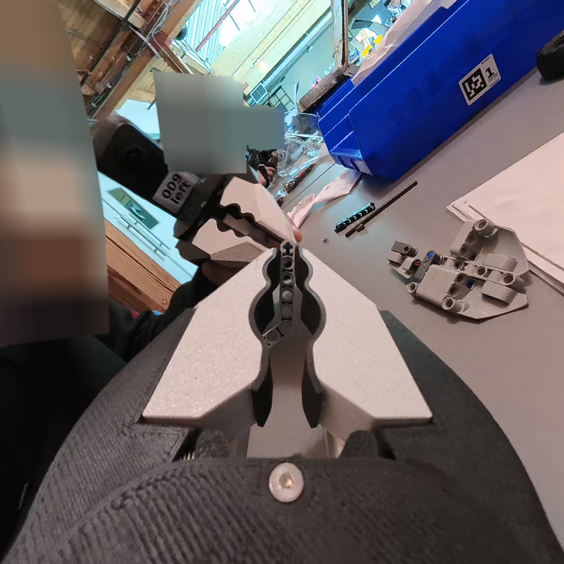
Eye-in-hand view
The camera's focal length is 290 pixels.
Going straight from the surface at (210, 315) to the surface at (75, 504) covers 0.051 meters.
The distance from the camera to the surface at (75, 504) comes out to 0.051 meters.
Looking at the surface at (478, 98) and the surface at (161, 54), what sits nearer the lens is the surface at (478, 98).
